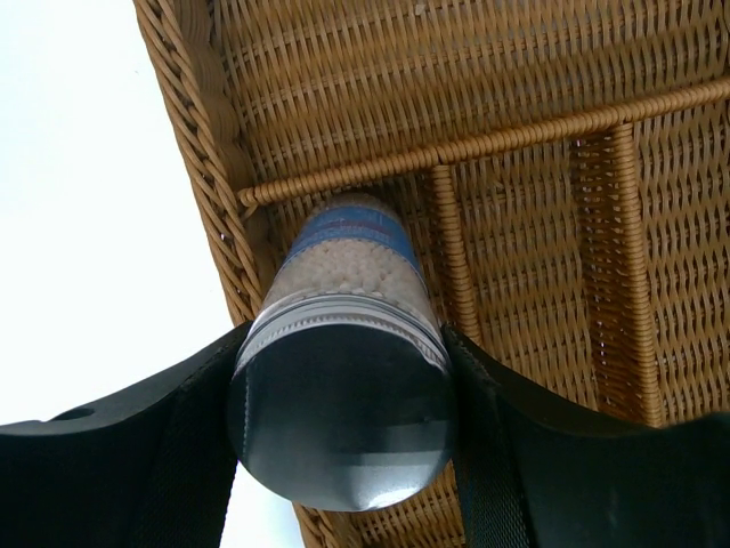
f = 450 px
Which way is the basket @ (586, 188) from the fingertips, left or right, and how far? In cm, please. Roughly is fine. right by 12
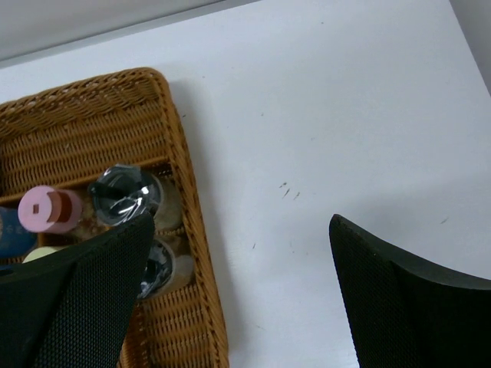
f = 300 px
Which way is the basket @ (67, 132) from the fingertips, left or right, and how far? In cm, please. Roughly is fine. left by 26
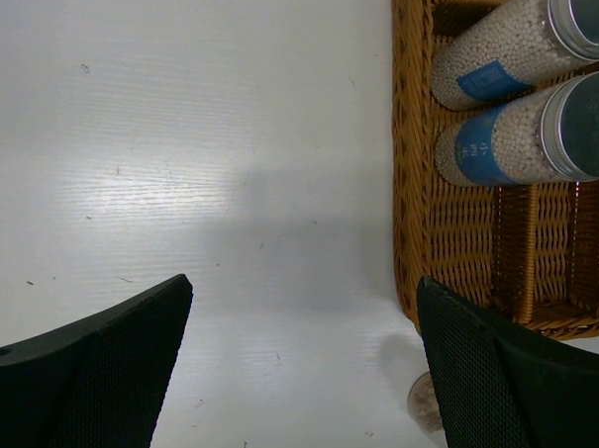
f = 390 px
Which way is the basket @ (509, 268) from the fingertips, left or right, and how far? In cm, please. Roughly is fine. right by 18
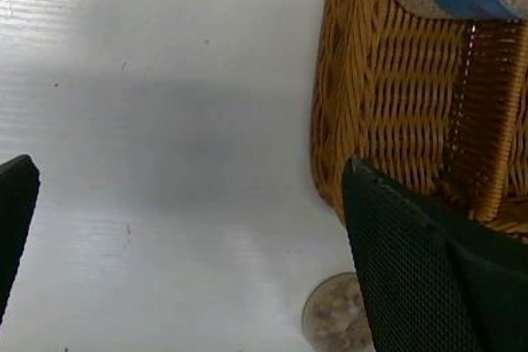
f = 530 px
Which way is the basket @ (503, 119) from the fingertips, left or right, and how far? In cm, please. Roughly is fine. right by 18
